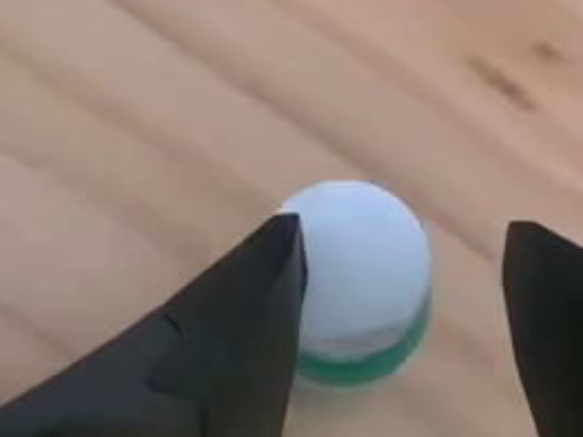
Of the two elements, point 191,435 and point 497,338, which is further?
point 497,338

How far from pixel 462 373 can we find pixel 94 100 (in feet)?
0.429

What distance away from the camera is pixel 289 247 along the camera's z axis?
97 mm

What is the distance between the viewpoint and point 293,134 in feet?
0.692

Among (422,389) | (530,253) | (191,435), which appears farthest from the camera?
(422,389)

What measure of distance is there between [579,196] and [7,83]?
17.2 cm

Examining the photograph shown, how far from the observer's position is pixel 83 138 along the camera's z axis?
20.6cm

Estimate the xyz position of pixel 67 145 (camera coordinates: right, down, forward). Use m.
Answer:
(-0.062, -0.021, 0.205)

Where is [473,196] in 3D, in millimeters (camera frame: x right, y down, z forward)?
(55, -7, 213)

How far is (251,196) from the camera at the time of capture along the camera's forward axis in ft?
0.681

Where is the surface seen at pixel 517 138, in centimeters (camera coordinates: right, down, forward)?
(7.0, -2.5, 21.6)

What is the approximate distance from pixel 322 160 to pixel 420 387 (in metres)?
0.070

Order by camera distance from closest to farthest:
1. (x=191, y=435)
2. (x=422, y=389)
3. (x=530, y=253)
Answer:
1. (x=191, y=435)
2. (x=530, y=253)
3. (x=422, y=389)

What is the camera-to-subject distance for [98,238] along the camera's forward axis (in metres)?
0.203

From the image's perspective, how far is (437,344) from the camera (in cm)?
20.6

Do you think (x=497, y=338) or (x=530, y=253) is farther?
(x=497, y=338)

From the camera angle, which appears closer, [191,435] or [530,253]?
[191,435]

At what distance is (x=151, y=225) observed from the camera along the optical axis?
20.4 centimetres

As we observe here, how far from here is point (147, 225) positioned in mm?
204

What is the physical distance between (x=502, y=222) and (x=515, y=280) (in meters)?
0.119

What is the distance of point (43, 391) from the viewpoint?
0.214ft

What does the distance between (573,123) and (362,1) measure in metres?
0.076

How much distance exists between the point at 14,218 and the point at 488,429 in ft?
0.473
